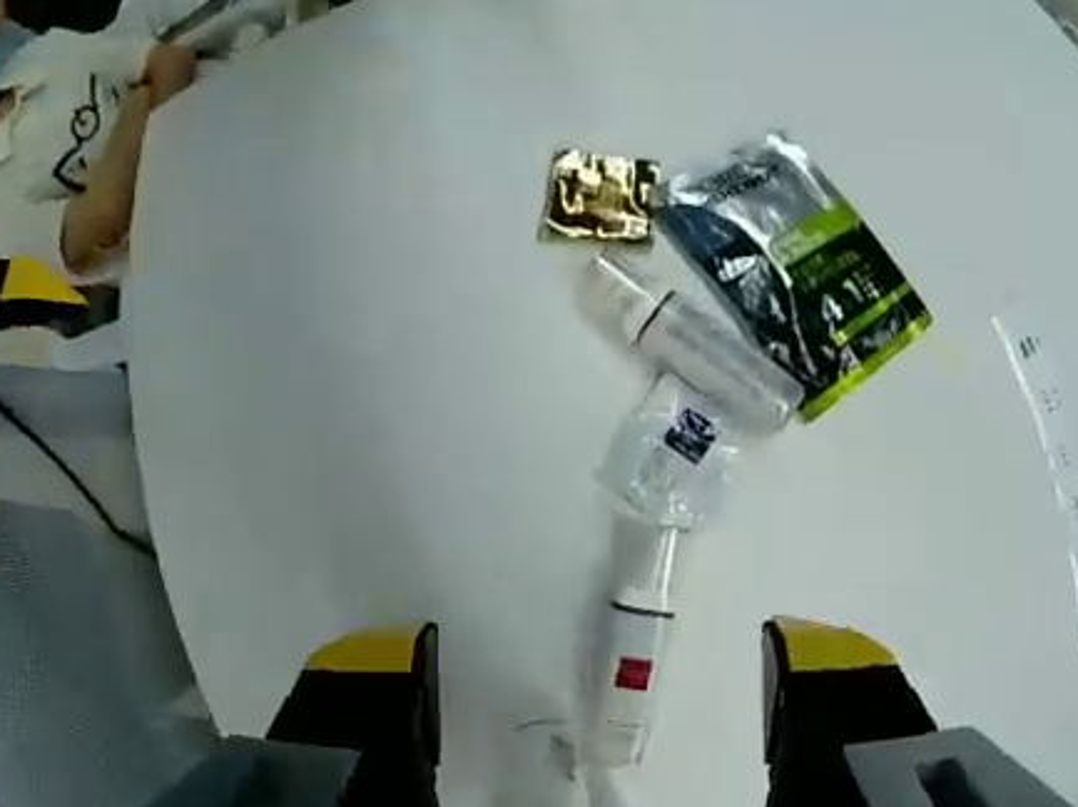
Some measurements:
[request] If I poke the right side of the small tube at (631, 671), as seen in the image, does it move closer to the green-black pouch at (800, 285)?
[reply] no
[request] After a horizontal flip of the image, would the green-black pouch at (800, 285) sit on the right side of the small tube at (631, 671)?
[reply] no
